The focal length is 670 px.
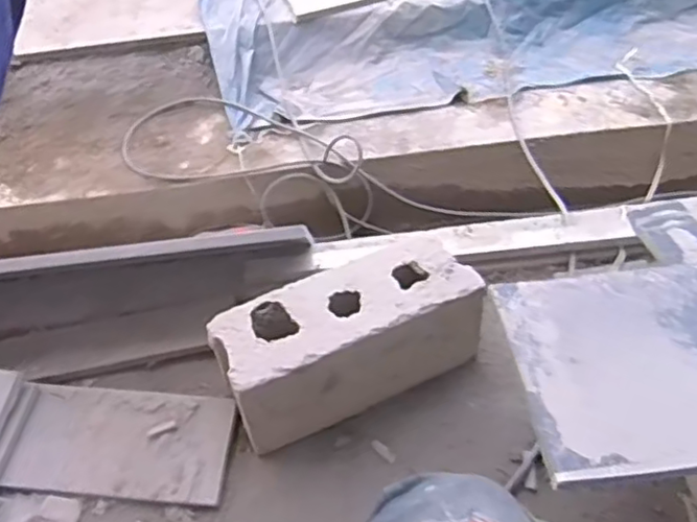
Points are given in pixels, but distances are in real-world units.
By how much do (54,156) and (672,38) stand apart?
5.149 feet

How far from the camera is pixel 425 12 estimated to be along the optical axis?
5.826 feet

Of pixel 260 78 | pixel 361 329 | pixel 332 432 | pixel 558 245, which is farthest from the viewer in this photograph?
pixel 260 78

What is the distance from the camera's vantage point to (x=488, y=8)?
5.754ft

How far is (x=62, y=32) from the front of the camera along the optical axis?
1835mm

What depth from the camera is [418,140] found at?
1545mm

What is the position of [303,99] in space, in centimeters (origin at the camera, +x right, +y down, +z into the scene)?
(-11.3, -40.3, 167.1)

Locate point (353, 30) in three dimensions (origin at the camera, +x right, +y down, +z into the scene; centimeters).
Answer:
(1.3, -61.4, 178.6)

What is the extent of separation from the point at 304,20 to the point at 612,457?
1.428 m

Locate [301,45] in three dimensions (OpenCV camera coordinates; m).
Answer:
(-0.124, -0.569, 1.764)

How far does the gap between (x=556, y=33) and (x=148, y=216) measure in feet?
3.723

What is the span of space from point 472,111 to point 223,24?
699 mm

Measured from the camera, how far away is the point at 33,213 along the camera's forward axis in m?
1.513

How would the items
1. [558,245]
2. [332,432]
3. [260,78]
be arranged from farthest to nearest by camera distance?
[260,78] → [558,245] → [332,432]

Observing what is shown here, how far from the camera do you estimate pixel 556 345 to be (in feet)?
2.614

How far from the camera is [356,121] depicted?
160.1 centimetres

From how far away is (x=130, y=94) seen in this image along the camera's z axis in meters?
1.695

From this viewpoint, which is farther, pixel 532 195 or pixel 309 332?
pixel 532 195

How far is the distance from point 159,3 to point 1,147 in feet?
1.918

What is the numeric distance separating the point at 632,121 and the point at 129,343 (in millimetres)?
1178

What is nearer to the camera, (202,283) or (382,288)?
(382,288)

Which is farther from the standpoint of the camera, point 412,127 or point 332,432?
point 412,127

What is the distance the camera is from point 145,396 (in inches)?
41.06
